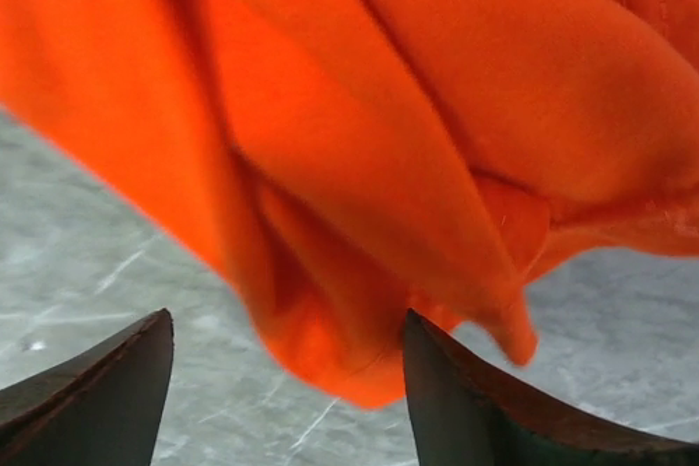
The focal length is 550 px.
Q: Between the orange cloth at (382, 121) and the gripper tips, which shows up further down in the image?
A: The gripper tips.
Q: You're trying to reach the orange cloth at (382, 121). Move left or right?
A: Right.
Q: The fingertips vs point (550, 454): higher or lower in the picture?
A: Higher.
